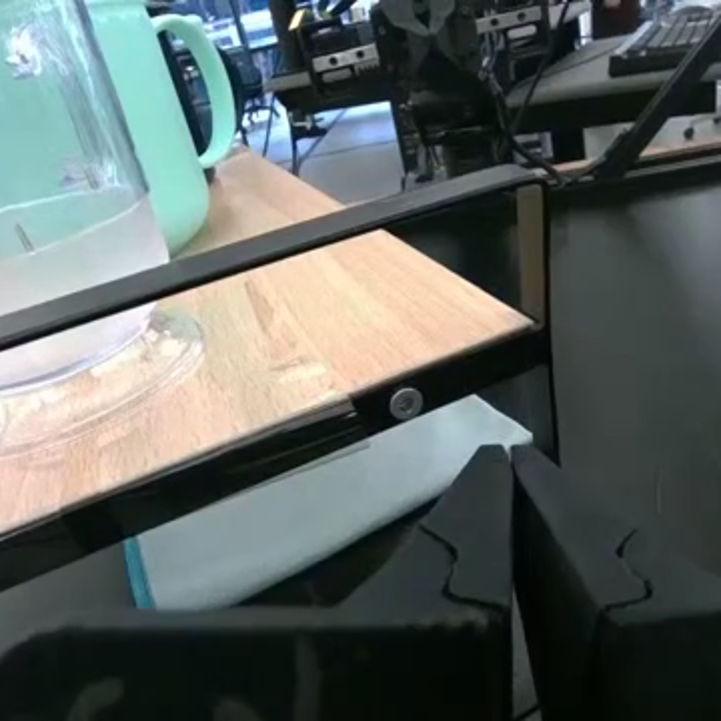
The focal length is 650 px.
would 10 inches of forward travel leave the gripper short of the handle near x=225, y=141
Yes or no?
no
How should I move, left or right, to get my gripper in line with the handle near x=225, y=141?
Left, I think.
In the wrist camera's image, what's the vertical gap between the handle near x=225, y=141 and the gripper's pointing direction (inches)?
A correction of 2 inches up.
